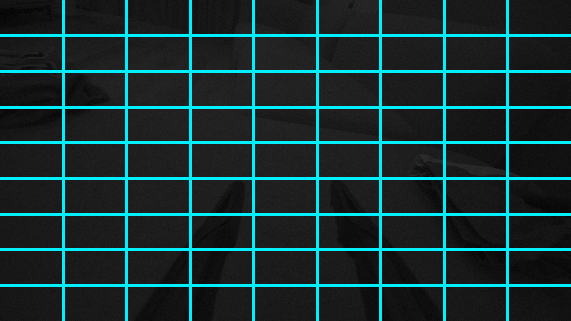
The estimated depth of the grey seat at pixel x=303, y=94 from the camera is 62.3 cm.
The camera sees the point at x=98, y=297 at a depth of 12.1 cm.
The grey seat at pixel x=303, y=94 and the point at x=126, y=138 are 48.2 cm apart.
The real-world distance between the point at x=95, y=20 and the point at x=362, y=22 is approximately 288.1 cm.
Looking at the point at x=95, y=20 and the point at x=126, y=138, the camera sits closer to the point at x=126, y=138.
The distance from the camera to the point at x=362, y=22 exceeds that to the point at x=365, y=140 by 81.8 cm.
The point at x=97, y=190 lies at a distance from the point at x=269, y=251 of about 15.0 cm.
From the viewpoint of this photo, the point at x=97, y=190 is 17.4 cm away.
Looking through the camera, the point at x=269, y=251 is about 16.9 cm away.
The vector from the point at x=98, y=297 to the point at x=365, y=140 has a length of 40.7 cm.
